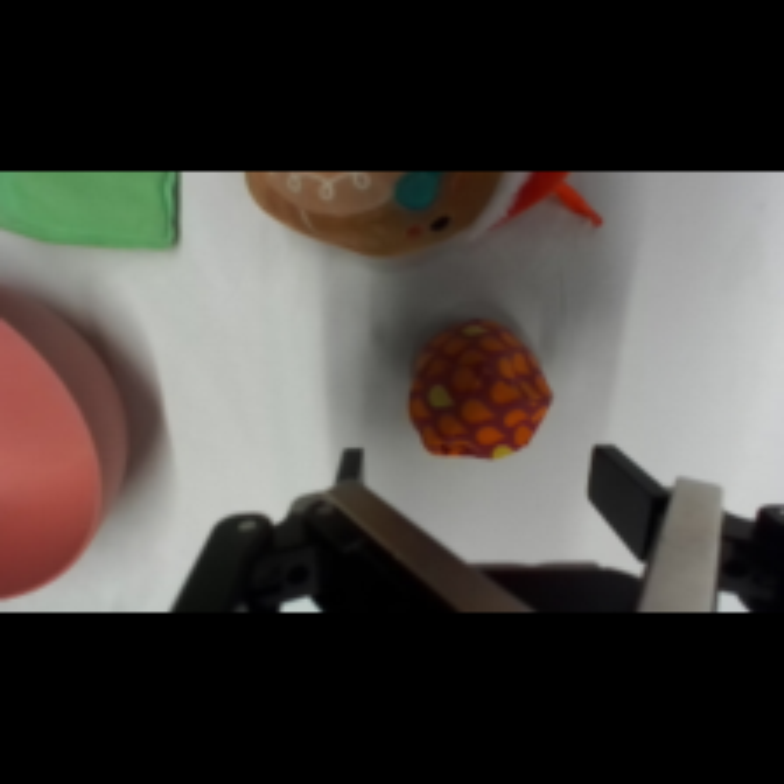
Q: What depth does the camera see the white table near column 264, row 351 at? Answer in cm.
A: 23.2 centimetres.
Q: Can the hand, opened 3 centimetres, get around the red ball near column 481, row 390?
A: No.
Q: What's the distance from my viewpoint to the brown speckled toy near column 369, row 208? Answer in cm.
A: 14.6 centimetres.
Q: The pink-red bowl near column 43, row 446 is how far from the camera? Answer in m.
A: 0.250 metres.
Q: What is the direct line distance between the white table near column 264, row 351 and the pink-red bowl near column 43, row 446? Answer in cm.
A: 14.8 centimetres.
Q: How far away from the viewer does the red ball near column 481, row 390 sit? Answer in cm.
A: 17.9 centimetres.
